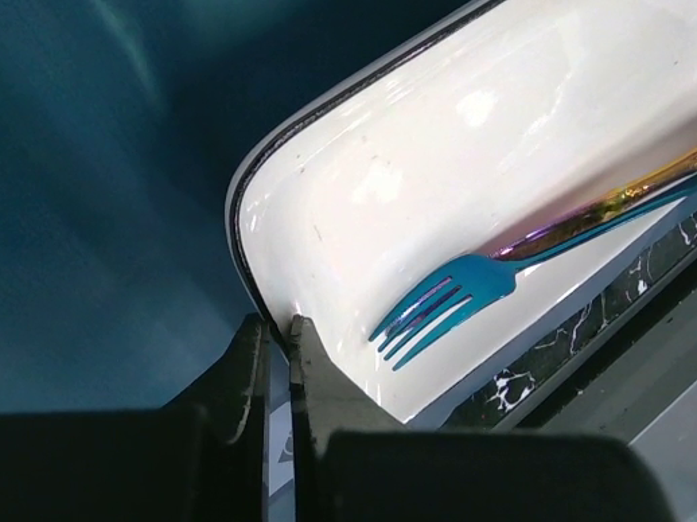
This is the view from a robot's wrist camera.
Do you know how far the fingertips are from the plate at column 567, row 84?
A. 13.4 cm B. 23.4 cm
A.

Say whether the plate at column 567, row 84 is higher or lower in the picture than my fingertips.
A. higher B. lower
A.

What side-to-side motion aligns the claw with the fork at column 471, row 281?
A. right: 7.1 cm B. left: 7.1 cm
A.

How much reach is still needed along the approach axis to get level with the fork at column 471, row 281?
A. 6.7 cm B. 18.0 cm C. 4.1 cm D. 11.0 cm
C.

